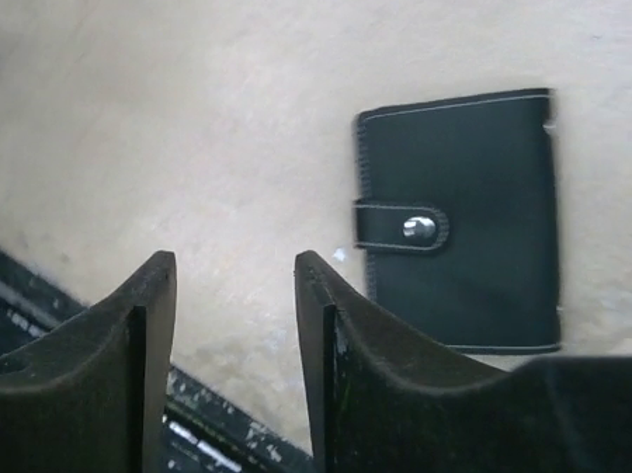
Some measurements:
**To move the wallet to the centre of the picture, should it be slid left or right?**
Left

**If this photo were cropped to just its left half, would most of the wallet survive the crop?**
No

